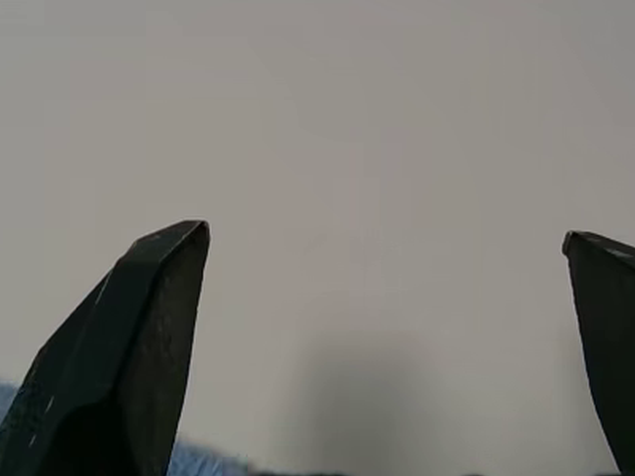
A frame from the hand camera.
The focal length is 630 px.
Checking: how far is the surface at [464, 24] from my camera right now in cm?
Around 27.1 cm.
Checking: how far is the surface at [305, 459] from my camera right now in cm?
Around 15.7 cm.
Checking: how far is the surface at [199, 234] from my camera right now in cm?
Around 11.5 cm.
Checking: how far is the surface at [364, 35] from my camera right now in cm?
Around 27.8 cm.
